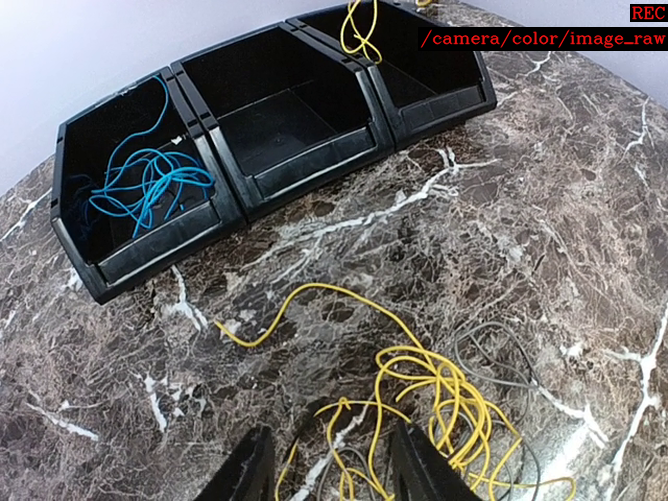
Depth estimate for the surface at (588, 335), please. 190 millimetres.
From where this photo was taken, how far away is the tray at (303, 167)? 239 millimetres.
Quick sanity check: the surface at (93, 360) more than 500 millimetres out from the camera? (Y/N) N.
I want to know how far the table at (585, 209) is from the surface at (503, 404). 181 millimetres.
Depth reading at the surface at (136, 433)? 186 millimetres.
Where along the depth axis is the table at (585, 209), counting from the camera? 244 millimetres.
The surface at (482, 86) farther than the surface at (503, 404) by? 92 millimetres.
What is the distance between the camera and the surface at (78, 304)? 242 millimetres.
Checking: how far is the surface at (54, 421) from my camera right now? 190 millimetres.
